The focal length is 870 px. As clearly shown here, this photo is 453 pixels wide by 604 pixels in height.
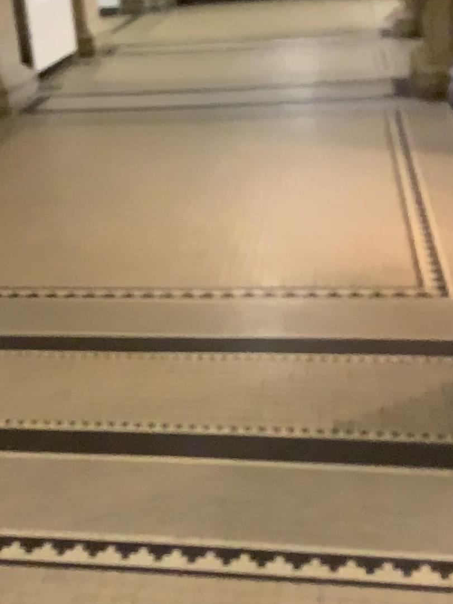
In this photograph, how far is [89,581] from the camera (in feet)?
6.59

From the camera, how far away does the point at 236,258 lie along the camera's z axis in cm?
372

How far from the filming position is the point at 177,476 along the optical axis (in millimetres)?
2365

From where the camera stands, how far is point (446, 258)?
3.62 metres

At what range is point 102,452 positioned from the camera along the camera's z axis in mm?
2484

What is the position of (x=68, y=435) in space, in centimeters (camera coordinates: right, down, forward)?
(-46, 39, 256)

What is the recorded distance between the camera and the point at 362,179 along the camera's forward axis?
15.1 feet

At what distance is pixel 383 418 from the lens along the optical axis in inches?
101

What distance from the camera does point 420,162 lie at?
4.80m

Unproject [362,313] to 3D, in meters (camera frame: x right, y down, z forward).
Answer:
(0.49, 0.04, 3.20)

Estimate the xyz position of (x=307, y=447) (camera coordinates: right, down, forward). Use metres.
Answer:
(0.22, 0.40, 2.46)

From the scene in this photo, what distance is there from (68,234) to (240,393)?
170 centimetres

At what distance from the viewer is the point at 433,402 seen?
2.64 metres
